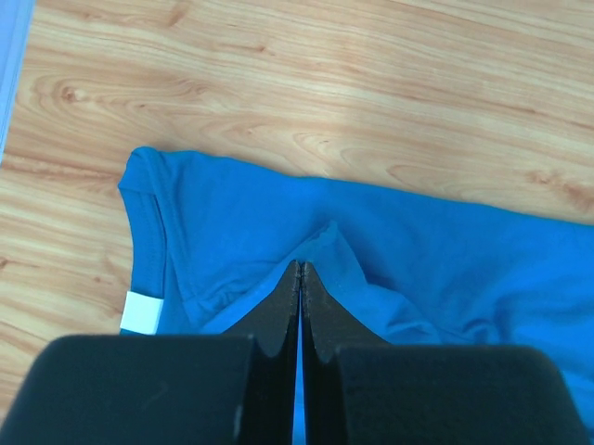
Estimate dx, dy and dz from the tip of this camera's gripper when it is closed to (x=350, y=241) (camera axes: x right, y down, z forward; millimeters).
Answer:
(30, -10, 74)

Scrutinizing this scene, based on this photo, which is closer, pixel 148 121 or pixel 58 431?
pixel 58 431

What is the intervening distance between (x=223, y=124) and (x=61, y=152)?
0.366ft

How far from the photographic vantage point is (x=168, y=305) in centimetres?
23.0

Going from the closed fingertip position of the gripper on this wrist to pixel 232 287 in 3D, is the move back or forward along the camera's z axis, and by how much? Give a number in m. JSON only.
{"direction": "forward", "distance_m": 0.078}

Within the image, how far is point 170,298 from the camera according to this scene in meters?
0.230

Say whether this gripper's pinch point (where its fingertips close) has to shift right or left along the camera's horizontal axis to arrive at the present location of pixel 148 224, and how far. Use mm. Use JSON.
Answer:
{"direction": "left", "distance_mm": 98}

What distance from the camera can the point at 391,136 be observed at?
22.4 cm

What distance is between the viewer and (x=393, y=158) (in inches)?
8.85

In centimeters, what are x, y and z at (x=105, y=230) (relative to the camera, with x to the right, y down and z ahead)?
(-13.1, 0.3, 23.8)

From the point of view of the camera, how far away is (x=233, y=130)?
0.231 meters

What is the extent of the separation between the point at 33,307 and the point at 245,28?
23.3 centimetres

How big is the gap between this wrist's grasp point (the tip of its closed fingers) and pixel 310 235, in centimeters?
7.7

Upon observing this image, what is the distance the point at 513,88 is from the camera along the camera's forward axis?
21.8cm

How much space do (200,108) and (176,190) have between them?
0.056m

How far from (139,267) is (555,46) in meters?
0.291

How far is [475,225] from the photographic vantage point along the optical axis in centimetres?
21.8

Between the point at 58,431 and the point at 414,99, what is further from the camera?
the point at 414,99

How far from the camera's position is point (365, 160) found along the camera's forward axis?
226 millimetres

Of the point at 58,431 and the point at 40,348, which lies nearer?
the point at 58,431

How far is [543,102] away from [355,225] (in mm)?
136

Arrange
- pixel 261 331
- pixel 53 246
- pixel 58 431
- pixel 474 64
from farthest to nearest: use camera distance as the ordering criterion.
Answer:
1. pixel 53 246
2. pixel 474 64
3. pixel 261 331
4. pixel 58 431

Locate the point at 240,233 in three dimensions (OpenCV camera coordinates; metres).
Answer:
(-0.039, 0.005, 0.228)

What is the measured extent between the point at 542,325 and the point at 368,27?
21.1cm

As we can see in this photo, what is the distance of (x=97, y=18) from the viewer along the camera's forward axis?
0.235 m

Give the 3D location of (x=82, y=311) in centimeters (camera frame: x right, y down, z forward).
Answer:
(-14.9, 5.8, 24.1)

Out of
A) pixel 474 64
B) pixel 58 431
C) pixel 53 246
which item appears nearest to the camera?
pixel 58 431
